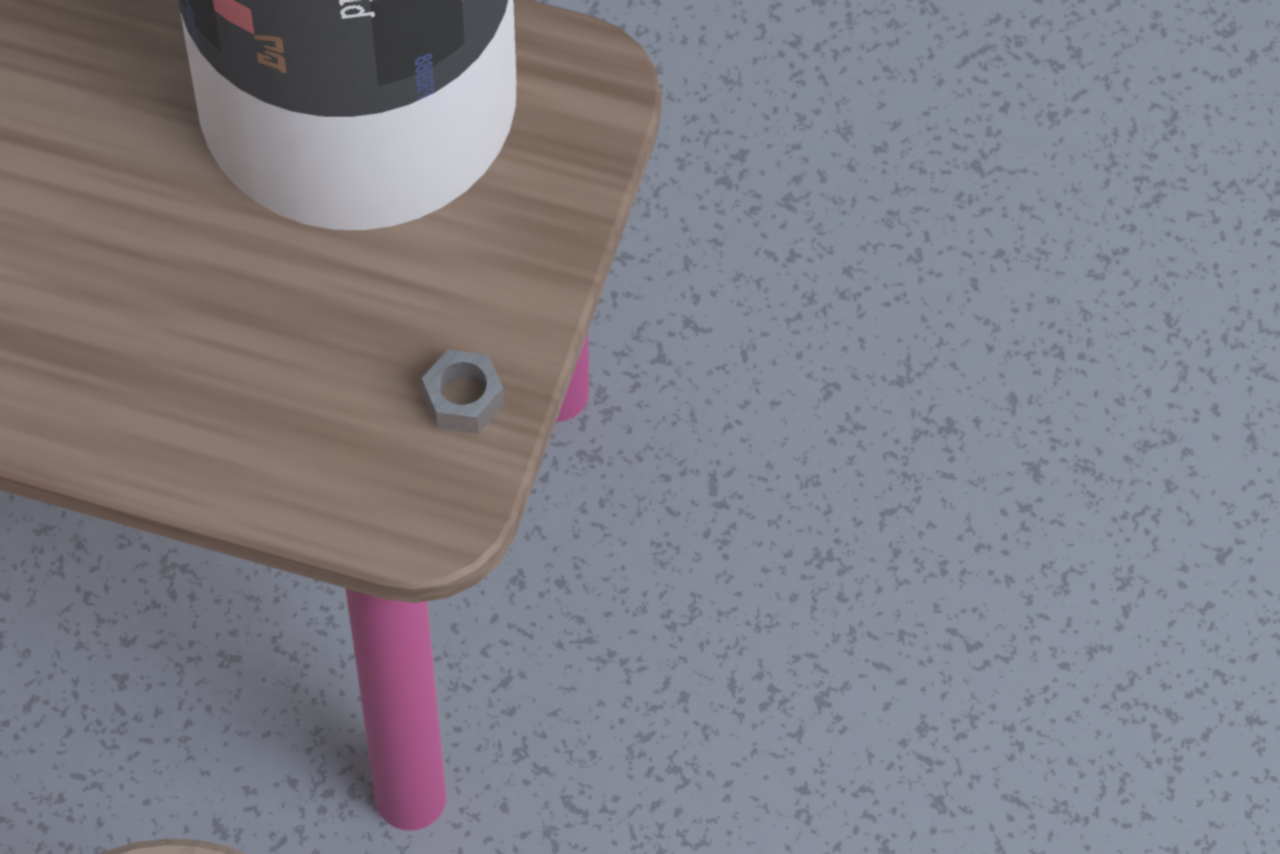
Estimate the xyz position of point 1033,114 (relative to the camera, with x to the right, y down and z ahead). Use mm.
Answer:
(90, -71, 902)

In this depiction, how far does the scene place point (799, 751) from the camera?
0.831 meters

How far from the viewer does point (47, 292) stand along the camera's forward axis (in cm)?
72.4

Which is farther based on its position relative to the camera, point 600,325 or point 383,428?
point 600,325

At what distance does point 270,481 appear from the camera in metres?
0.706

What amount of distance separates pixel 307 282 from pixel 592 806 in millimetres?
154

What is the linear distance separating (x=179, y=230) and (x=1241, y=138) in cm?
28.1

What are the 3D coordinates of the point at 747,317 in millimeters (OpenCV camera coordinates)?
(24, -24, 877)

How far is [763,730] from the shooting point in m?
0.833

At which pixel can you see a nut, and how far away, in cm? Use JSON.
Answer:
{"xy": [461, 370], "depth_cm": 71.3}

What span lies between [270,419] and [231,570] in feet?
0.465

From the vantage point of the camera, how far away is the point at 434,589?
27.55 inches

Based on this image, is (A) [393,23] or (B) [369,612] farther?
(B) [369,612]

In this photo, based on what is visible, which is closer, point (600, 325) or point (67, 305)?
point (67, 305)

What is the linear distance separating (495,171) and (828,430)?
0.504ft

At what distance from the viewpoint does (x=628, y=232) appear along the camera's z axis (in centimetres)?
88.7

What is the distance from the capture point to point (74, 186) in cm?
73.4

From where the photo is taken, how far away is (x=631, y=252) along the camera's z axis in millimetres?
885
